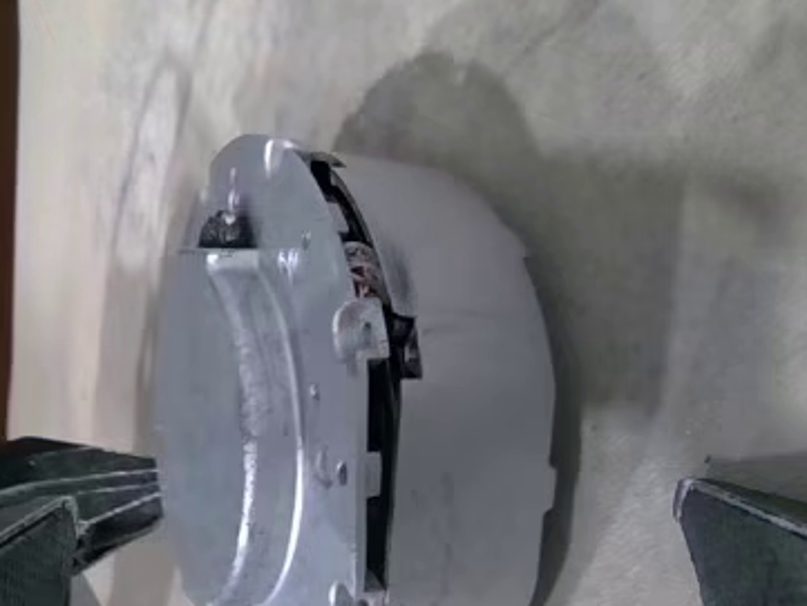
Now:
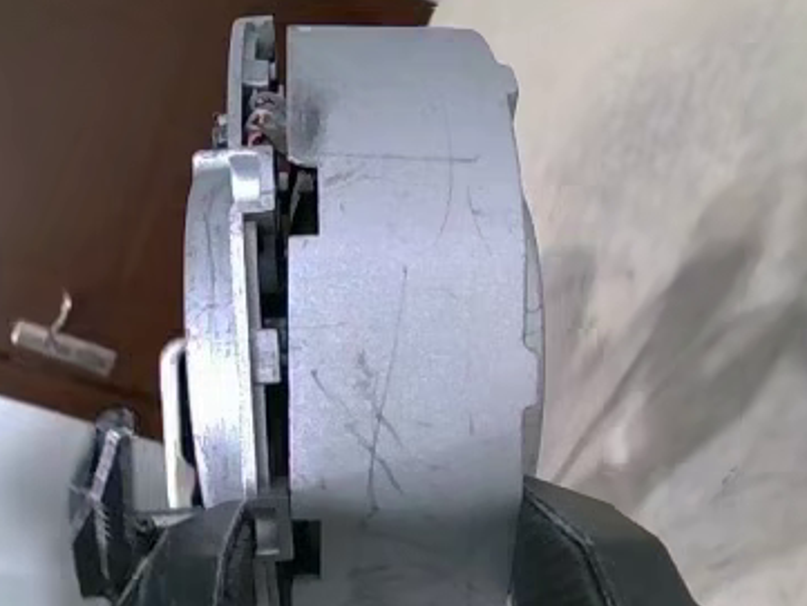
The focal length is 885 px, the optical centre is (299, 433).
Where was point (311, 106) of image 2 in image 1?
moved
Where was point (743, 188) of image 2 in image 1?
[185, 35]
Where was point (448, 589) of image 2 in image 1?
moved
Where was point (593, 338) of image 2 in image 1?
[143, 236]
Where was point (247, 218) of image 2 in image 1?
moved
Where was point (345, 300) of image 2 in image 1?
moved
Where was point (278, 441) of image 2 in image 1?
moved
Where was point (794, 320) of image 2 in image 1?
hidden
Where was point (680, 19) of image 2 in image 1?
out of view
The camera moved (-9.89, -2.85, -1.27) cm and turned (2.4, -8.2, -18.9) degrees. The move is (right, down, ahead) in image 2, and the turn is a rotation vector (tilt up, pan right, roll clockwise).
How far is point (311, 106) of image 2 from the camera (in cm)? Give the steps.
Match in image 1: it moved, so can't triangulate
Depth by eye: about 10.5 cm
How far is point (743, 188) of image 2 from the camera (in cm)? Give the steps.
Match in image 1: (185, 35)
Lens distortion: small
With the camera's turn undone = (185, 35) rotated by (-2.4, 8.2, 18.9) degrees = (438, 83)
Parallax in x = 438 - 743 = -305 px
Pixels from centre = 438 - 299 = 139 px
Depth = (focal length * move right - pixels from centre * move ahead) / parallax = (885 * (-9.89) - 139 * (-1.27)) / (-305) = (-8752.65 - (-176.53)) / (-305) = -8576.12 / (-305) = 28.1 cm
